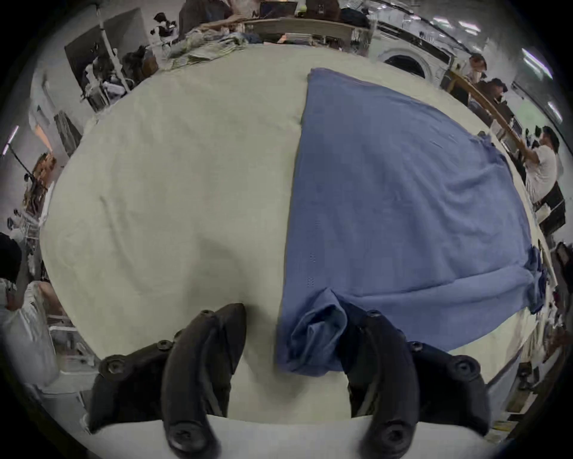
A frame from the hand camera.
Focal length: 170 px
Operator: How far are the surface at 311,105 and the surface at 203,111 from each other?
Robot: Around 0.142 m.
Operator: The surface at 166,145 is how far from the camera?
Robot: Around 0.150 m.
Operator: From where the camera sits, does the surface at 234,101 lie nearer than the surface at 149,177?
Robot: No.
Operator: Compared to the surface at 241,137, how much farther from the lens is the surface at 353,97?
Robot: Around 0.044 m.
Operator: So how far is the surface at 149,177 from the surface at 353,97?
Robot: Around 0.290 m.
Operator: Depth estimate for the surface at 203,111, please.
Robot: Around 0.172 m.
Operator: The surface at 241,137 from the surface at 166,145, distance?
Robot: Around 0.096 m.
